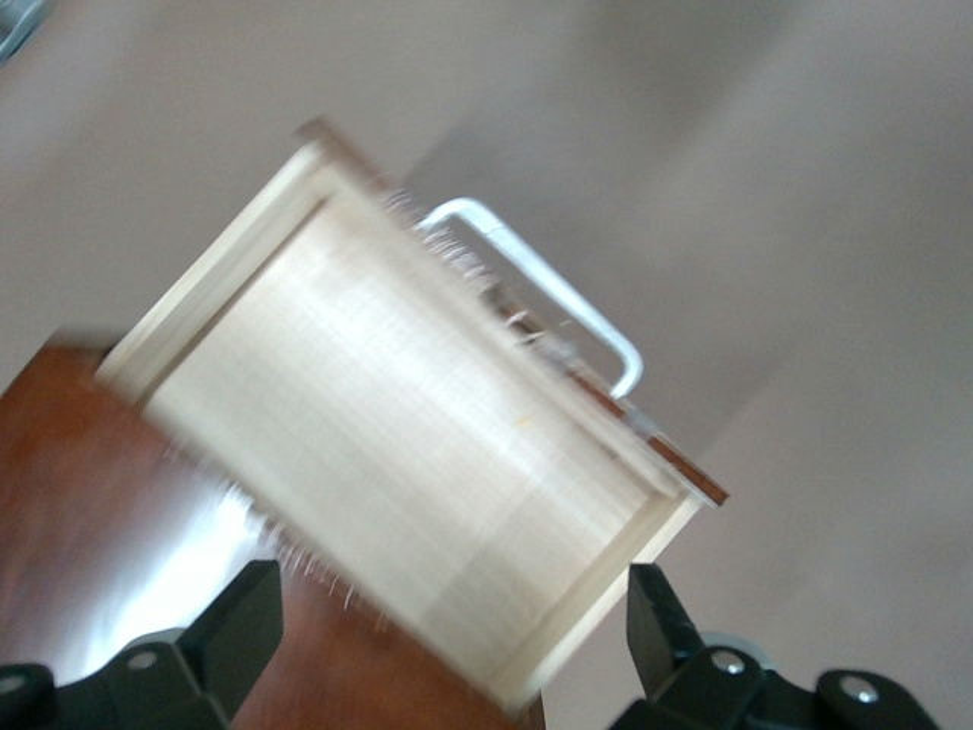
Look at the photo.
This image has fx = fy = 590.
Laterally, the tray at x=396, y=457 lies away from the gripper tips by 5.4 cm left.
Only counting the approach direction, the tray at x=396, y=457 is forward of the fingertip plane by 23.0 cm.
